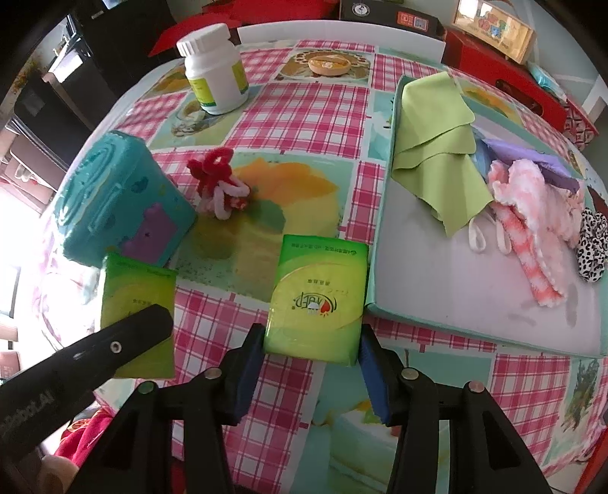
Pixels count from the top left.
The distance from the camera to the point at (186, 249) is 6.1 inches.
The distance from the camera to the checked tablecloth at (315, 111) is 7.4 inches.
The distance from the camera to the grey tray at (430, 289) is 5.1 inches.
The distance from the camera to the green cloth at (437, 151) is 5.2 inches.
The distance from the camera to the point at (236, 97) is 7.4 inches.
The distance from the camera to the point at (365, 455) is 4.0 inches.
